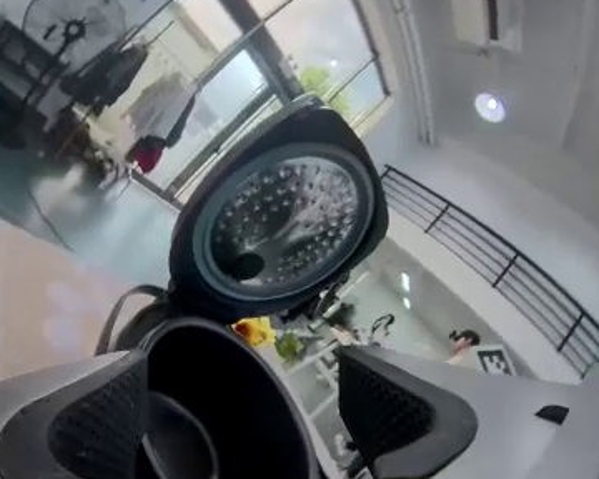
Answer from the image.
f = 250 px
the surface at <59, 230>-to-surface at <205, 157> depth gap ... 2.1 meters
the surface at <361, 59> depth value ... 3.8 meters
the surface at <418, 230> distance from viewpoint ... 4.5 meters
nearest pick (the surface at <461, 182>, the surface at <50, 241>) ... the surface at <50, 241>
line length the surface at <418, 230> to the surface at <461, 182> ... 1.3 meters
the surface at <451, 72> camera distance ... 4.1 meters
